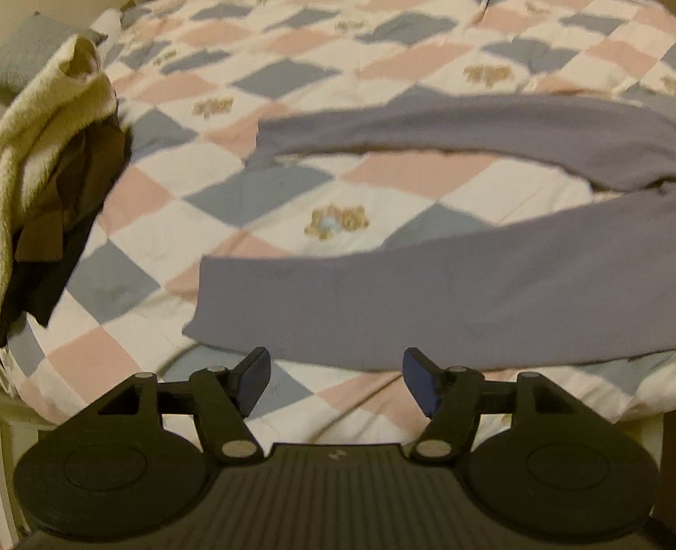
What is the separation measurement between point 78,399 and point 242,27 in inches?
31.49

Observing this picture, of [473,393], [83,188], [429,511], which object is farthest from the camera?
[83,188]

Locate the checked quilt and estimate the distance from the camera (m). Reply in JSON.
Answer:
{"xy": [298, 198], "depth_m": 0.401}

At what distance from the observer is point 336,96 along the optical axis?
46.5 cm

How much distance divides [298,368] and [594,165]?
1.480ft

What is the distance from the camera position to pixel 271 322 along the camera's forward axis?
1.136 ft

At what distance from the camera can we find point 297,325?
0.339 m

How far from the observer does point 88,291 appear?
407 millimetres

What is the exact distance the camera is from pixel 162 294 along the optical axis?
0.385m

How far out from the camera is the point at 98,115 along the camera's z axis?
1.235ft

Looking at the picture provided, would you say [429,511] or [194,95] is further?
[194,95]

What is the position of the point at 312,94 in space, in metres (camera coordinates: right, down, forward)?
(-0.040, -0.284, 0.473)

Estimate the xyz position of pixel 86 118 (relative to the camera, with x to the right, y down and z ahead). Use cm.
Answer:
(-38.7, -24.2, 36.1)

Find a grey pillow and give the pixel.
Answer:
(28, 48)

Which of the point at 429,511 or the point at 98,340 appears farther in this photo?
the point at 98,340

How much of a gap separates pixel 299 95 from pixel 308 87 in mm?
22

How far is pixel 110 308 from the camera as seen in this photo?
393 millimetres

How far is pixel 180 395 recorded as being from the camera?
84mm

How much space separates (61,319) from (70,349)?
0.195 ft
